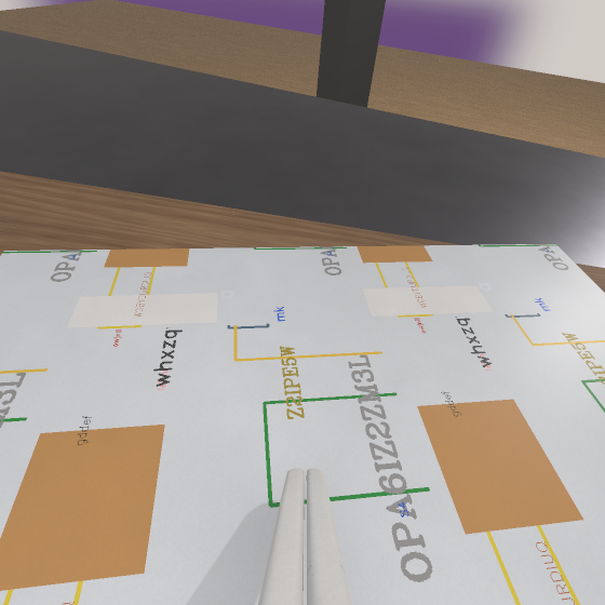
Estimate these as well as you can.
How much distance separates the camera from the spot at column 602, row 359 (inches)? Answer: 6.6 inches
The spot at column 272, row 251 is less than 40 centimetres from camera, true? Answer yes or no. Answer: yes
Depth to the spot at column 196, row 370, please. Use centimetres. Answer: 14.9 centimetres
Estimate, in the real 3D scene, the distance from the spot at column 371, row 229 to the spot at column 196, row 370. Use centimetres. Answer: 13.3 centimetres
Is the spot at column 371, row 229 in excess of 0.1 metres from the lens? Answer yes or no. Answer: yes
